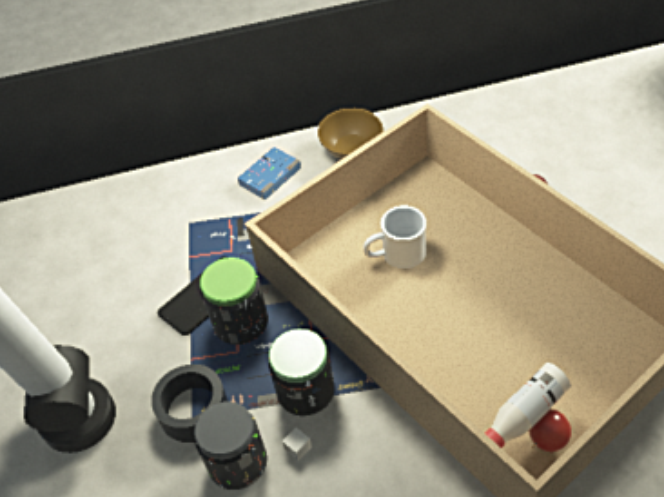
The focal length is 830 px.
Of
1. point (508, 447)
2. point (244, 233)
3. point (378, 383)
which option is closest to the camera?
point (508, 447)

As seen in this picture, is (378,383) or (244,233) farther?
(244,233)

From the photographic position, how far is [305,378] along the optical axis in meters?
1.146

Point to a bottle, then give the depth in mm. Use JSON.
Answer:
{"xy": [528, 405], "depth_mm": 1100}

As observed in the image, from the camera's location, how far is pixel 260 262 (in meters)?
1.366

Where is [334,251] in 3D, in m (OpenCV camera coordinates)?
(0.005, 0.005, 1.413)

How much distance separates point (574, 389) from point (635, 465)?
0.138 metres

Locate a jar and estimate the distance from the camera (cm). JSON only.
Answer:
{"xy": [234, 302], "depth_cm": 122.8}

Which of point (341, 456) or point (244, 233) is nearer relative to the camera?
point (341, 456)

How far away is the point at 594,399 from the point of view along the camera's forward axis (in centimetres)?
119.5

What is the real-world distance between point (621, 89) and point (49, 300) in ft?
3.719

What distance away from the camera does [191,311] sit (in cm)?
135.4

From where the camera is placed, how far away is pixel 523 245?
1385 mm

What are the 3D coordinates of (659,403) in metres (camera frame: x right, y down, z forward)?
(0.479, 0.227, 1.185)

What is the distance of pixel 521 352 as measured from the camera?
1256mm

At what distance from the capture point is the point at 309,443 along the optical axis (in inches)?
46.48

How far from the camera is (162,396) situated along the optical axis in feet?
4.010

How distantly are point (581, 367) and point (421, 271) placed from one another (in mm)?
302

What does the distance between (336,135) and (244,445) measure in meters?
0.694
